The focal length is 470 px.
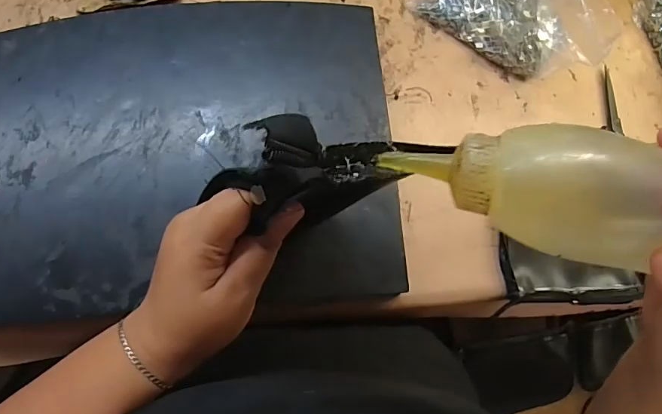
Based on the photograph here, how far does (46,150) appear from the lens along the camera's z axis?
1.163 feet

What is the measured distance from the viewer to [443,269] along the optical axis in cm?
43.5

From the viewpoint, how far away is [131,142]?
37.3cm

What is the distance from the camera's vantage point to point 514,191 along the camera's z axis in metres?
0.141

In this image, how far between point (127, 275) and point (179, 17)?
249 mm

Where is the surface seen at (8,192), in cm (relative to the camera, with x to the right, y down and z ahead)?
(-28.2, -2.7, 33.8)

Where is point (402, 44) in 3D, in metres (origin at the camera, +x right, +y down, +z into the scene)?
(0.076, -0.180, 0.485)

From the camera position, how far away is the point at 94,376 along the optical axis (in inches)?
9.66

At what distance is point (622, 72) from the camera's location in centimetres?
57.7

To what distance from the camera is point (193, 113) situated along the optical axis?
0.391 meters

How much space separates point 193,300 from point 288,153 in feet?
0.413

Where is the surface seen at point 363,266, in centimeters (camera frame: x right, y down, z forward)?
(2.8, 5.2, 39.9)

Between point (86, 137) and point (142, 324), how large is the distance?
0.660 feet

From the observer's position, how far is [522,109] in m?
0.507

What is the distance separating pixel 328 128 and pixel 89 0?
0.975 feet

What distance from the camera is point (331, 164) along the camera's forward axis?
0.155 m
